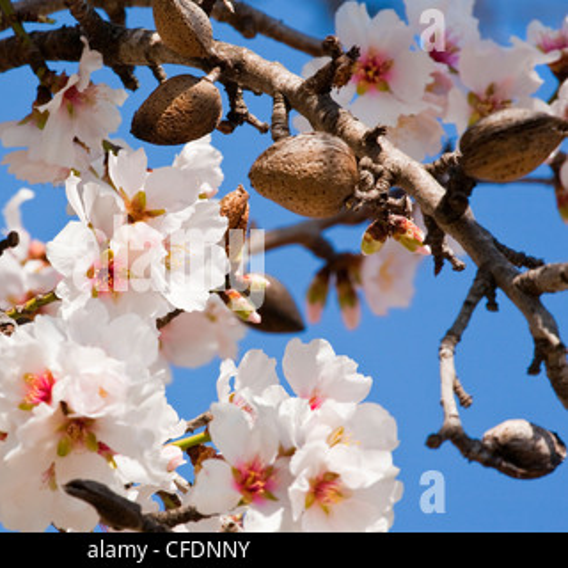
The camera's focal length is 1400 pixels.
Camera-to-almond fruit near 307,174 range? I need it in inches. Just the number. 17.2
Estimate the distance that separates the spot at 121,197 and the almond fruit near 307,174. I need it in inches. Just the number. 3.2
Are the camera and the spot at 121,197 separated by more than 30 inches? no
